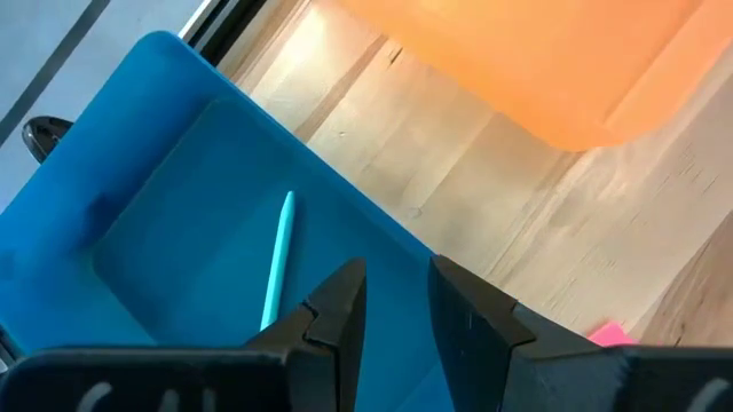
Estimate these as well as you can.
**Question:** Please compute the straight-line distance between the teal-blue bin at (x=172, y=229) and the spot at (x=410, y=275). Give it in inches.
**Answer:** ~7 inches.

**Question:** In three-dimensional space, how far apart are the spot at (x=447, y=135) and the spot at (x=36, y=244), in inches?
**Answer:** ~11 inches.

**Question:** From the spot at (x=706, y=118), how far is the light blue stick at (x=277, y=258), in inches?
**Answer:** ~11 inches.

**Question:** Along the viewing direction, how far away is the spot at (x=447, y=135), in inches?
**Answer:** ~9 inches.

